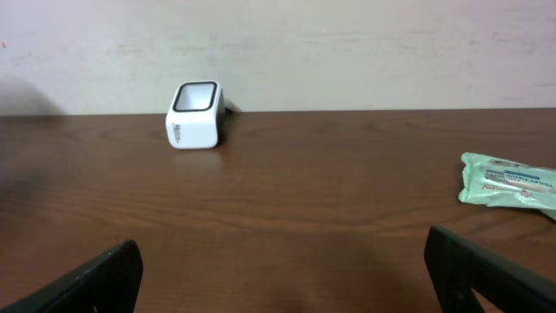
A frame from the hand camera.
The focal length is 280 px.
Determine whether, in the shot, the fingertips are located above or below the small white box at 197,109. Below
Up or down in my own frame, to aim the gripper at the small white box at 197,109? Down
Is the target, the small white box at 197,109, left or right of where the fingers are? Left
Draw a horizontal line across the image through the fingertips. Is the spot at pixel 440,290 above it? No
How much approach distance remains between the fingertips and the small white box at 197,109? ~15.2 inches
